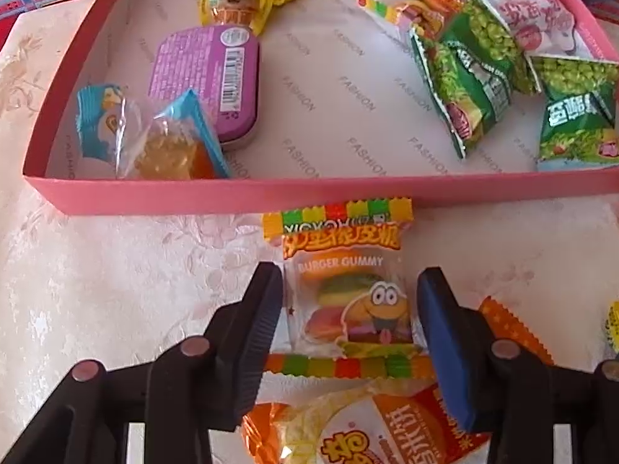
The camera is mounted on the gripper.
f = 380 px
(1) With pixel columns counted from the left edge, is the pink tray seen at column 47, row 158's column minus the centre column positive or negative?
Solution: negative
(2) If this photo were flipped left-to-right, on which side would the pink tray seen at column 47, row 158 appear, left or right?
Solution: right
